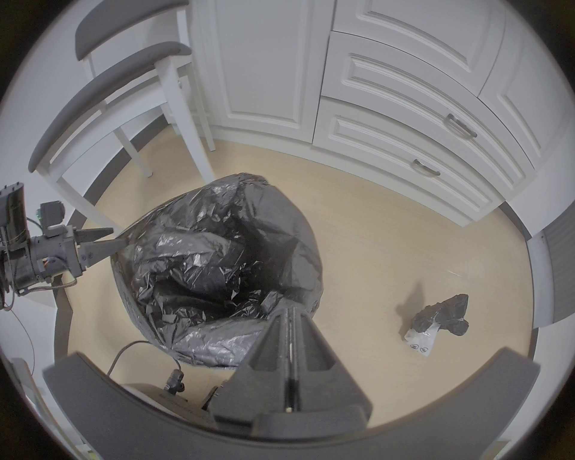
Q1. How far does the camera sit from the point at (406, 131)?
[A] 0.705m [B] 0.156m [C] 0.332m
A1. [C] 0.332m

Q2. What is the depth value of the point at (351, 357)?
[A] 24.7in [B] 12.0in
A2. [B] 12.0in

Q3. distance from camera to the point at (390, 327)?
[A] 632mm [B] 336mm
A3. [B] 336mm

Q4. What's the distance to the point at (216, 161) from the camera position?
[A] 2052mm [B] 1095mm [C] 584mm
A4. [C] 584mm

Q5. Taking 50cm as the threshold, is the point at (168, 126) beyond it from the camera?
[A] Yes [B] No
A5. [A] Yes

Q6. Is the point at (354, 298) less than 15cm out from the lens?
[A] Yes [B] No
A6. [B] No

